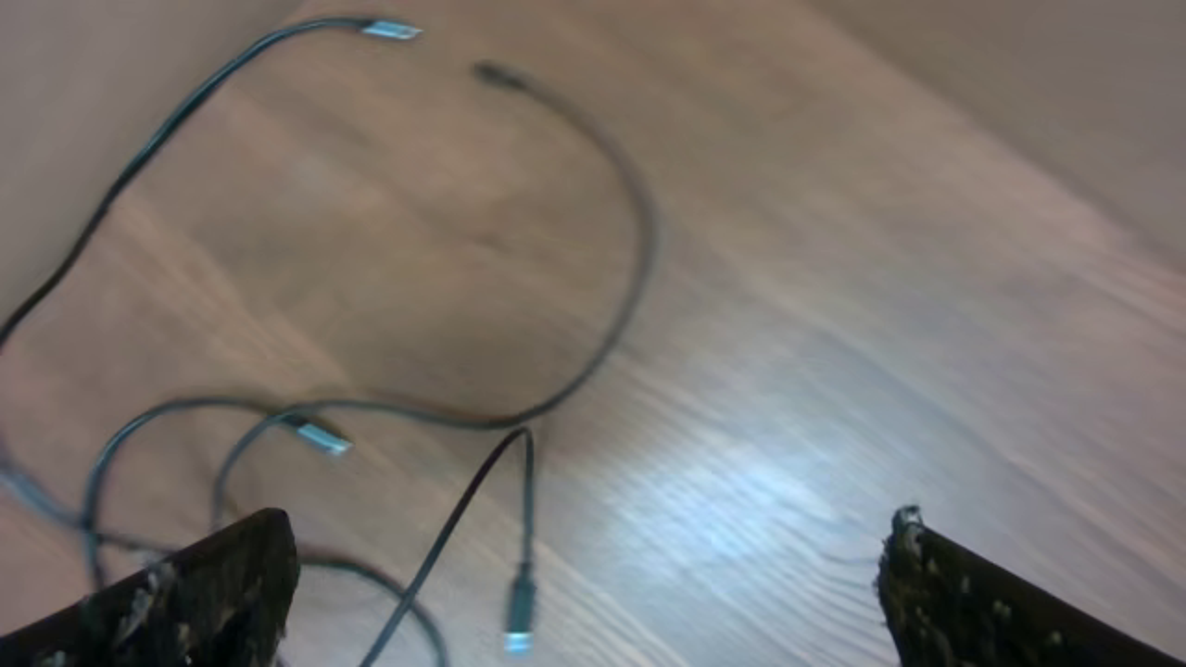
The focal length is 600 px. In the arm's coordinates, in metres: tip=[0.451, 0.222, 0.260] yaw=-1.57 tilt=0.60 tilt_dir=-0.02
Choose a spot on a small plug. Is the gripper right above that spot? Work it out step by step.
Small plug: at (319, 436)
Going straight down, the gripper lands at: (587, 455)
Gap right in the image ≈ -0.162 m
Gap up in the image ≈ 0.010 m
Image right, in the arm's axes = (cos(yaw), sin(yaw)) = (cos(-1.57), sin(-1.57)) = (0.001, -1.000)
Image up, in the arm's axes = (-sin(yaw), cos(yaw)) = (1.000, 0.001)
Move = gap right · image right + gap up · image up = -0.162 · (0.001, -1.000) + 0.010 · (1.000, 0.001) = (0.010, 0.162) m
Target = tip + move = (0.451, 0.222) + (0.010, 0.162) = (0.461, 0.384) m
Length of the move = √(0.010² + 0.162²) = 0.162 m
Lined up (within 0.02 m)? 0.162 ≥ 0.02, so no
